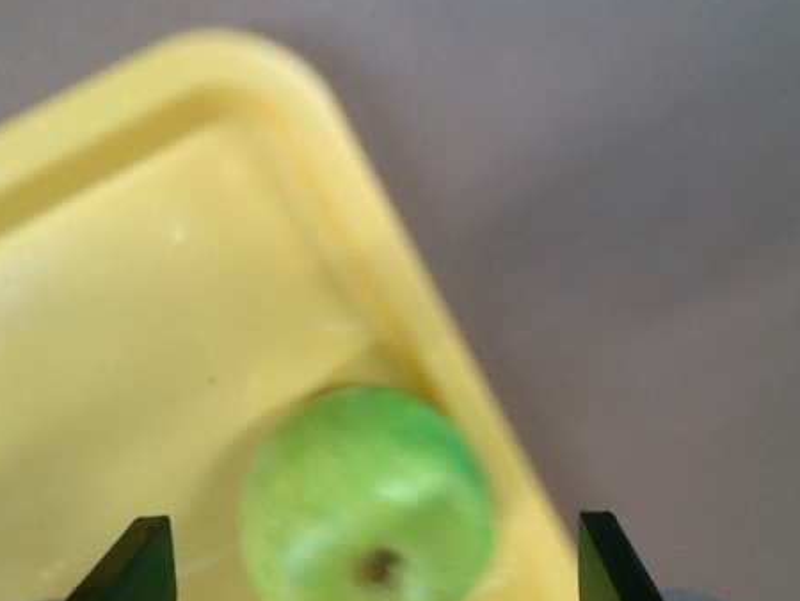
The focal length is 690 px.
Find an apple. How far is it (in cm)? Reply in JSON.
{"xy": [368, 530], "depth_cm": 19.2}
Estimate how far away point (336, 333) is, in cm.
23.6
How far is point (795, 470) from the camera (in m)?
0.305
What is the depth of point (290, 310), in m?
0.231
